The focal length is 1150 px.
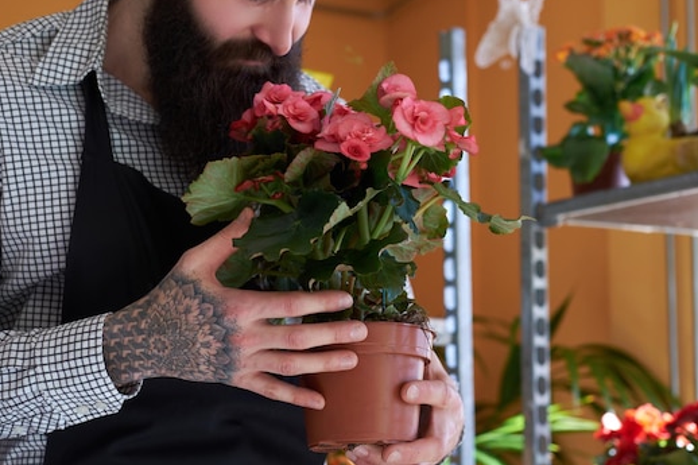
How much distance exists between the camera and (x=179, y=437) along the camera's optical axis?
1.44 metres

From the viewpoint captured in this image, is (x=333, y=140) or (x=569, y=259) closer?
(x=333, y=140)

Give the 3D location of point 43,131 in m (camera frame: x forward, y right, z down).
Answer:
(1.52, -0.40, -0.13)

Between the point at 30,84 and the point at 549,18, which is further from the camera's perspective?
the point at 549,18

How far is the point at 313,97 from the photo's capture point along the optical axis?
1.27 m

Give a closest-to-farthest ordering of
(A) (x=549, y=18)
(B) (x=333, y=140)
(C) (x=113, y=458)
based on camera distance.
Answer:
(B) (x=333, y=140) < (C) (x=113, y=458) < (A) (x=549, y=18)

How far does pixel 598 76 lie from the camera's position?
2680mm

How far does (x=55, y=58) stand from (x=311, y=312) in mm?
595

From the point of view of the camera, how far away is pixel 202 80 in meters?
1.60

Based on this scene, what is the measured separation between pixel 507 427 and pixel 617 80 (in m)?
1.47

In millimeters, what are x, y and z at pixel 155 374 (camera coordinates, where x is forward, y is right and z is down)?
(1278, -216, 158)

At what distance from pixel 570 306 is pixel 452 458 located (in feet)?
6.81

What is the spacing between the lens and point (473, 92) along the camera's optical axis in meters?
4.90

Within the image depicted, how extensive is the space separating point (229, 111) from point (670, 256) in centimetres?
247

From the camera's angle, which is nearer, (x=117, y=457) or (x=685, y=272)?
(x=117, y=457)

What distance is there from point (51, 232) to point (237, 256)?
1.27 ft

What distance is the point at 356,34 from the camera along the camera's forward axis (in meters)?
5.53

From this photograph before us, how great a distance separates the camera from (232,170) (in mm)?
1211

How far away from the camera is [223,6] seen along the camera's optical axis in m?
1.60

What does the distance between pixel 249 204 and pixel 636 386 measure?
277cm

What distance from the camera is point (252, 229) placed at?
3.85ft

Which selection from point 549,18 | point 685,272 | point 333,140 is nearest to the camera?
point 333,140

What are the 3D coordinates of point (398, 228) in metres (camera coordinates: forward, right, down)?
(1.23, 0.05, 0.00)
